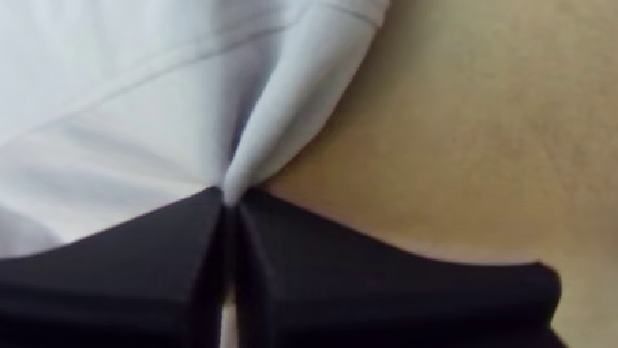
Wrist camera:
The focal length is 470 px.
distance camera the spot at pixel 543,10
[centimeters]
approximately 9.1 centimeters
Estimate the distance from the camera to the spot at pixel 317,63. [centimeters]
approximately 9.7 centimeters
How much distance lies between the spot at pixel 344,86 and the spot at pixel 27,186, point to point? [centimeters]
approximately 10.9 centimeters
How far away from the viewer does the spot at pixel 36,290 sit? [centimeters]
approximately 3.8 centimeters
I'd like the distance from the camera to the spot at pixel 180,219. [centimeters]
approximately 7.9 centimeters
